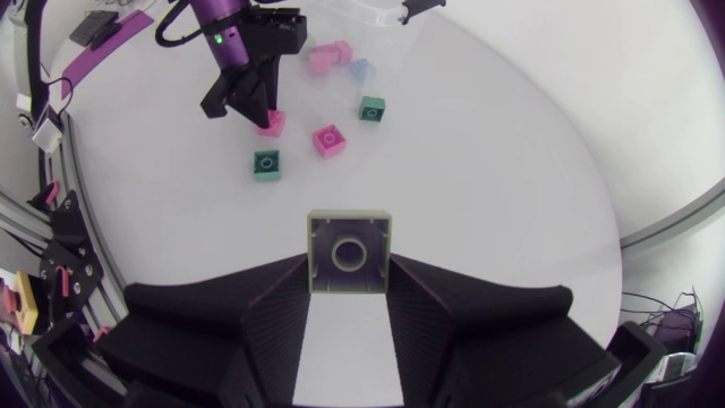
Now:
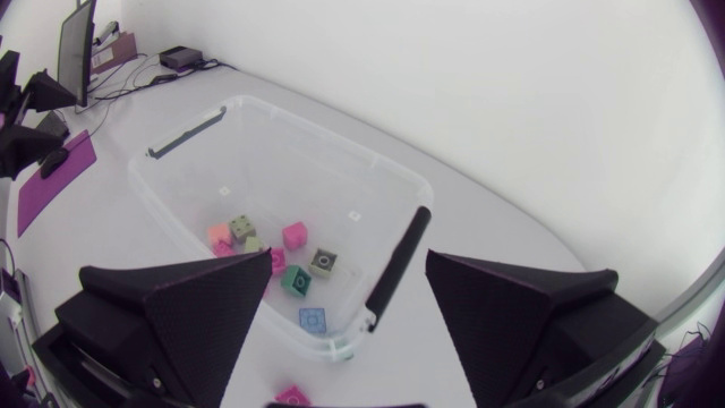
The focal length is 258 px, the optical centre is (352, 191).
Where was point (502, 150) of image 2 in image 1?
[516, 27]
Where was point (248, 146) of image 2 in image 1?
out of view
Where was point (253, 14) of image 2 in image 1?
out of view
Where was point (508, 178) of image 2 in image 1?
[521, 52]
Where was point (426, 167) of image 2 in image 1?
[451, 29]
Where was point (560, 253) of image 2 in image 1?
[566, 127]
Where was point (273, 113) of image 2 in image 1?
out of view
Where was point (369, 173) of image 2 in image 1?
out of view
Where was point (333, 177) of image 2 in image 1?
out of view
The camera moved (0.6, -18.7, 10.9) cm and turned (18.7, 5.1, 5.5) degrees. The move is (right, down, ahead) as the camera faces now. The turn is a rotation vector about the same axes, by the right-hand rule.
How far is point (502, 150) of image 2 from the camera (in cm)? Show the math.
In image 1: (516, 27)
Lens distortion: too large to triangulate
Depth by eye: about 49.1 cm
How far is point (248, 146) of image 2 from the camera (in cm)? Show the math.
In image 1: out of view, so can't triangulate
Depth by eye: about 35.0 cm
